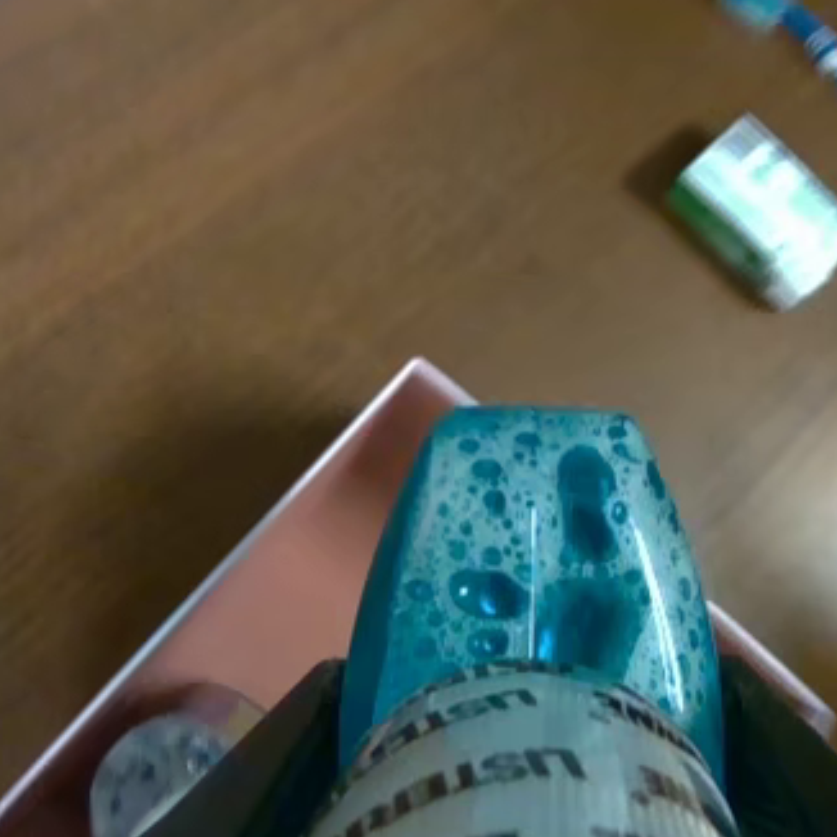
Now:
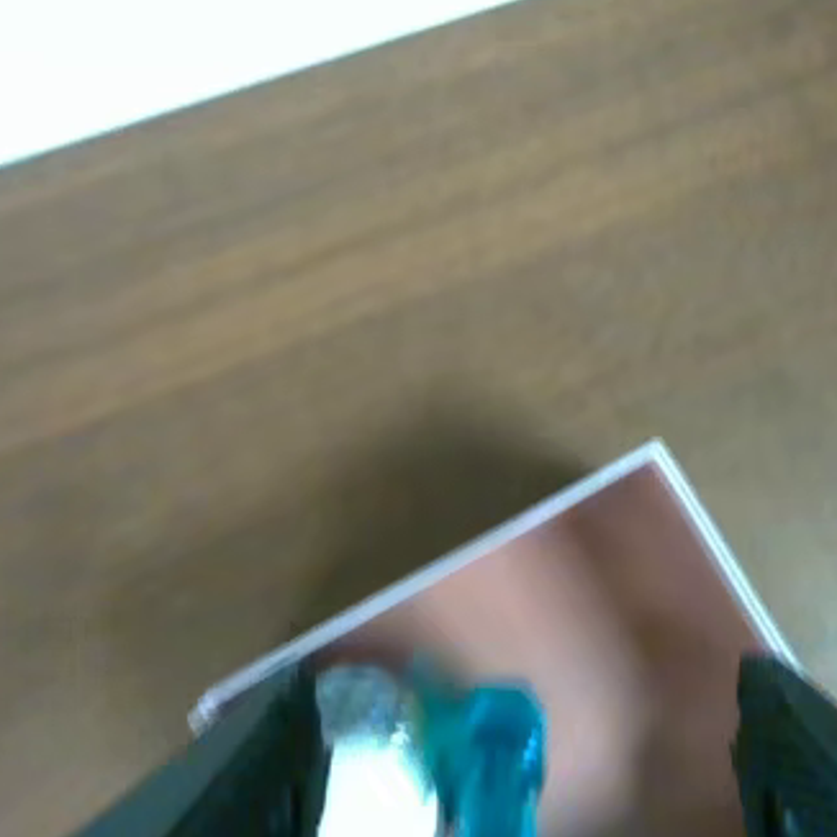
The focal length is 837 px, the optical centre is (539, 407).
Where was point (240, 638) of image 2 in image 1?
[18, 739]
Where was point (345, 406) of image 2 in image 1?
[61, 435]
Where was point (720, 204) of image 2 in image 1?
[419, 97]
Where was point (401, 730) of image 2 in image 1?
hidden
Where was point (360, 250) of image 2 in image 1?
[19, 250]
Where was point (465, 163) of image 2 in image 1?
[117, 118]
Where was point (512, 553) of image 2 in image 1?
[311, 531]
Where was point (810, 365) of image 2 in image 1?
[560, 241]
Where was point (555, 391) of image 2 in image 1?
[304, 344]
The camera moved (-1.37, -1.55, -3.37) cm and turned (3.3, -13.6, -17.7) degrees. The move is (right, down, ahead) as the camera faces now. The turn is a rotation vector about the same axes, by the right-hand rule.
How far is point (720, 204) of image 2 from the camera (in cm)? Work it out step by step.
Same point in image 1: (419, 97)
Lens distortion: small
Without the rotation = (419, 97) rotated by (-3.3, 13.6, 17.7) degrees = (708, 157)
Disparity in y = 157 − 204 = -47 px
Pixels from centre = 157 − 407 = -250 px
Depth = (focal length × move down − pixels from centre × move ahead) ÷ disparity = (837 × (-1.55) − (-250) × (-3.37)) ÷ (-47) = (-1297.35 − 842.5) ÷ (-47) = -2139.85 ÷ (-47) = 45.5 cm
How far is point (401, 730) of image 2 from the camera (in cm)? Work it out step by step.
Same point in image 1: hidden, so can't triangulate
Estimated depth ≈ 27.4 cm
